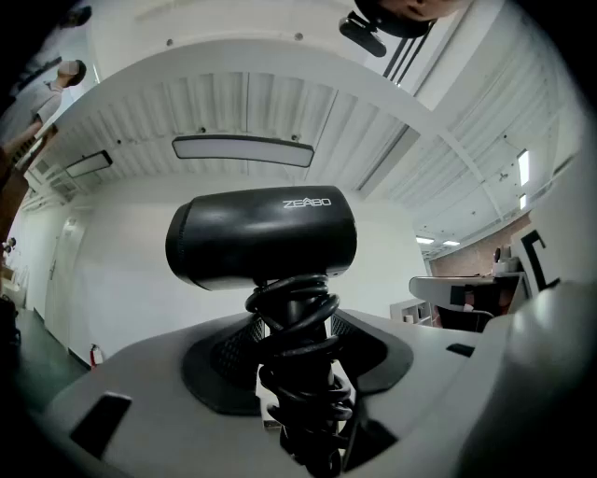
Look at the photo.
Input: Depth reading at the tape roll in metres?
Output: I can't spot any tape roll.
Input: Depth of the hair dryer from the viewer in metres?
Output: ~0.085 m.
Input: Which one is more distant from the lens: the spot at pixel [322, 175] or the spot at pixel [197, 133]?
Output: The spot at pixel [322, 175].
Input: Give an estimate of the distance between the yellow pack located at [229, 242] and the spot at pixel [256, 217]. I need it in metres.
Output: I'd need a view that shows the yellow pack, and this one doesn't.
